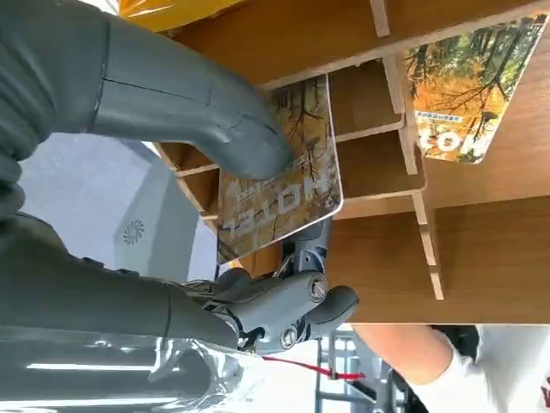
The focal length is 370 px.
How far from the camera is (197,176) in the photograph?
6.93 inches

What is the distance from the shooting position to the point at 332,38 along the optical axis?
12.6 cm

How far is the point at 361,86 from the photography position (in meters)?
0.15

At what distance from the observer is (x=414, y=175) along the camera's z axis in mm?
147

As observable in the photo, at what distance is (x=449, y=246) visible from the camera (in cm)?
20.3

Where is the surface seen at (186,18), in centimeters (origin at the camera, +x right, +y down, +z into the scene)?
(-3.3, -7.0, 13.8)

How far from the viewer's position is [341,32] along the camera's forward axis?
4.93 inches

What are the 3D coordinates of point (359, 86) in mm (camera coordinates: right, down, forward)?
(34, -47, 147)

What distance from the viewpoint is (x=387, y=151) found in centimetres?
15.8

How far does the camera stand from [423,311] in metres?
0.19

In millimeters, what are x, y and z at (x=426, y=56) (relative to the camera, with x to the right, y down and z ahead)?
(66, -66, 162)

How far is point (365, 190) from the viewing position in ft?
0.51
